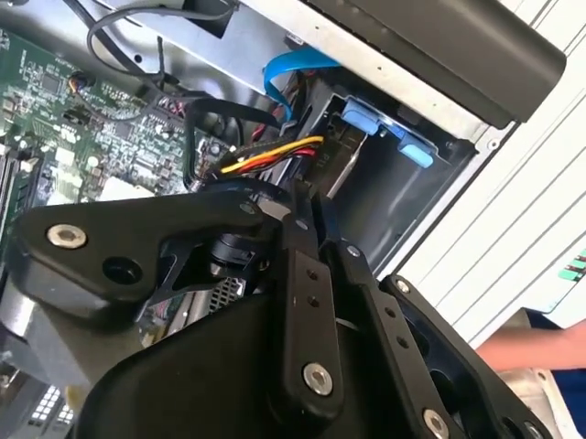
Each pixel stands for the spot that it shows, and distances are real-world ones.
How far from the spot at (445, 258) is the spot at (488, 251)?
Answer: 5 cm
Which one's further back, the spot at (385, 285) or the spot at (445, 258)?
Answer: the spot at (445, 258)
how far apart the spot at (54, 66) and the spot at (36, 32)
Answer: 3 cm
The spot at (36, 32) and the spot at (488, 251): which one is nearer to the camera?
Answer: the spot at (36, 32)
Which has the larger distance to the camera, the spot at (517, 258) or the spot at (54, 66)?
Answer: the spot at (517, 258)
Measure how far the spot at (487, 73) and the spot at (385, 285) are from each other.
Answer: 10 cm
